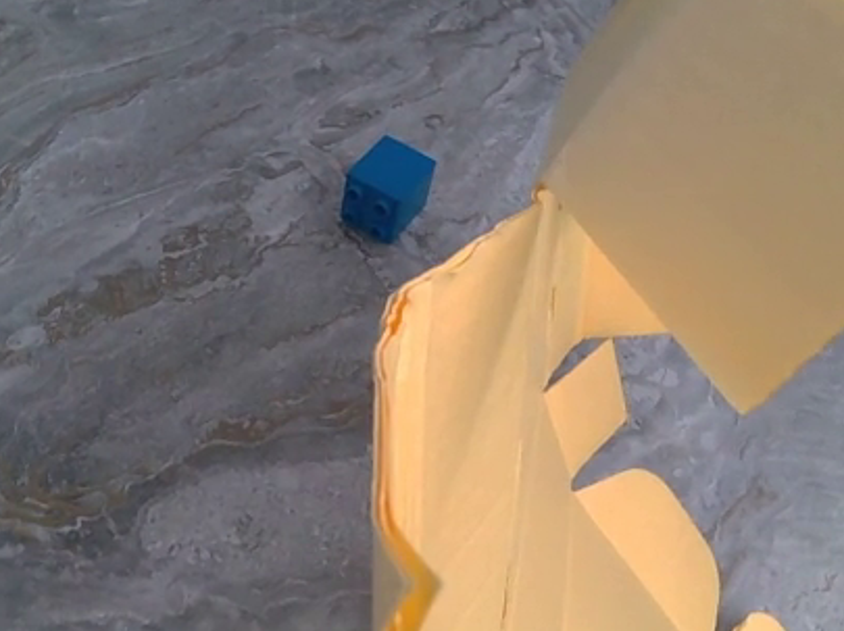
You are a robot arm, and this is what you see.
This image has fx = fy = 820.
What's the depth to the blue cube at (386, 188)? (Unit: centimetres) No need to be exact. 41 centimetres
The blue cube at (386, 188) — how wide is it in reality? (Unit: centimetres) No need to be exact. 4 centimetres
